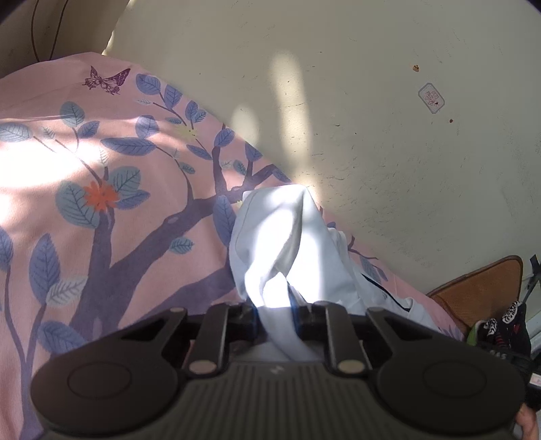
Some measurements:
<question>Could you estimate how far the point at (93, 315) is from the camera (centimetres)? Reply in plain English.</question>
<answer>Depth: 9.2 cm.</answer>
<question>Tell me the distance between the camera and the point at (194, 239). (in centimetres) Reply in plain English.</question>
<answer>Roughly 16.5 cm from the viewpoint.</answer>
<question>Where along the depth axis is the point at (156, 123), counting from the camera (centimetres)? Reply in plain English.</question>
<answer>22.3 cm, roughly.</answer>
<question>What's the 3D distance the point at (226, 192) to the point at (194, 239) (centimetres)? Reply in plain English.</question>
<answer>Around 7.6 cm, point to point.</answer>
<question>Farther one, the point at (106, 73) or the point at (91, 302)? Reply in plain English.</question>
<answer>The point at (106, 73) is the more distant one.</answer>
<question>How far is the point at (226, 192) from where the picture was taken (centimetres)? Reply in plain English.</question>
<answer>Approximately 22.8 cm.</answer>
